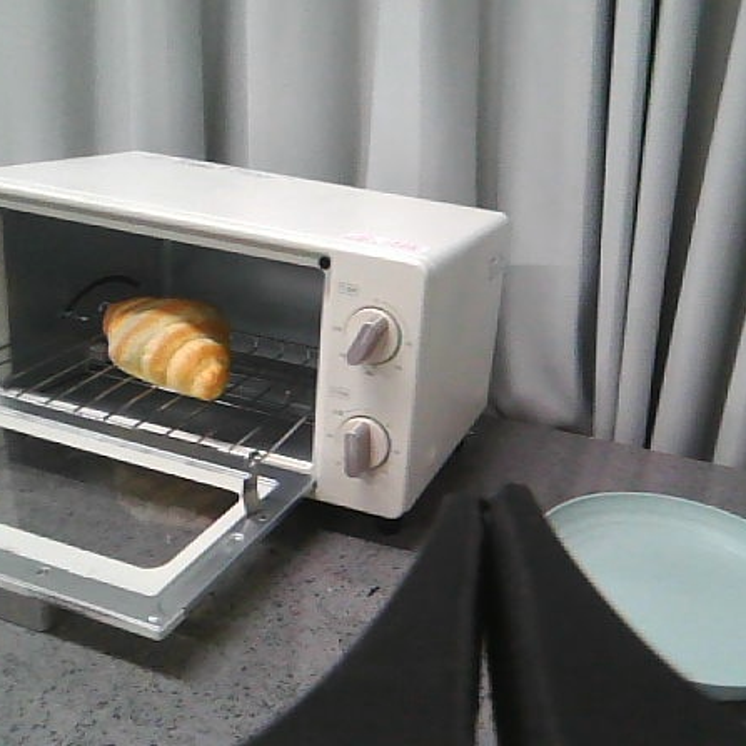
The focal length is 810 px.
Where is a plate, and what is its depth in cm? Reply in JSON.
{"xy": [723, 596], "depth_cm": 54.9}
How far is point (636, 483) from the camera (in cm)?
70.4
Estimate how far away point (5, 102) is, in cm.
81.1
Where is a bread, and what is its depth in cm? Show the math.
Position in the image: (167, 341)
Opposite edges: (109, 344), (227, 351)
Span in pixels = sqrt((227 - 109)**2 + (351 - 344)**2) = 118 px
Real span ~ 8.4 cm
Depth = focal length * real span / span in pixels = 810 * 8.4 / 118 = 57.7 cm
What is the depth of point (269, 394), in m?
0.700
